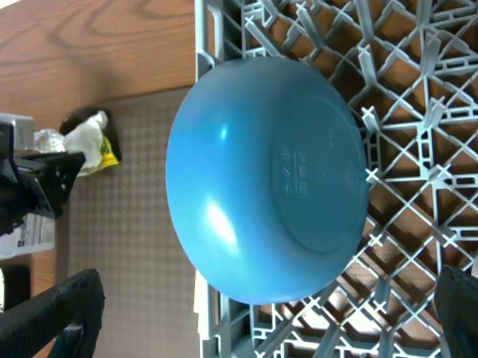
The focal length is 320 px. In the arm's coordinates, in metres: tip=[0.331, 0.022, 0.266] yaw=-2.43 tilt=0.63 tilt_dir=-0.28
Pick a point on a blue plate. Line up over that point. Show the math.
Blue plate: pixel (267, 185)
Where the gripper would land: (355, 239)
Offset right in the image: about -0.038 m
Offset up in the image: about 0.038 m
Image right, in the arm's axes = (cos(yaw), sin(yaw)) = (cos(-2.43), sin(-2.43)) = (-0.757, -0.653)
Image up, in the arm's axes = (-sin(yaw), cos(yaw)) = (0.653, -0.757)
Move = offset right * image right + offset up * image up = -0.038 * (-0.757, -0.653) + 0.038 * (0.653, -0.757) = (0.054, -0.004) m
New position = tip + move = (0.331, 0.022) + (0.054, -0.004) = (0.385, 0.018) m
Length of the move = sqrt(0.054^2 + (-0.004)^2) = 0.054 m
Lined up before moving (within 0.02 m)? 0.054 >= 0.02, so no
